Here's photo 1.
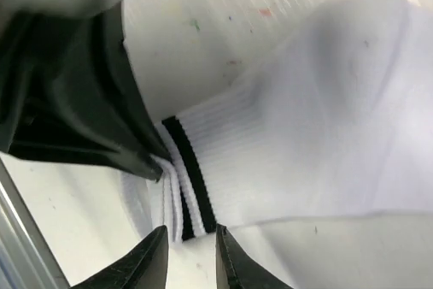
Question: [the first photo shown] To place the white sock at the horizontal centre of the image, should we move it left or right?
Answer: Left

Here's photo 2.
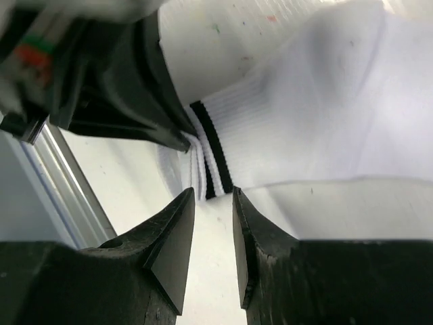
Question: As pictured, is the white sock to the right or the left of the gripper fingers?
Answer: Right

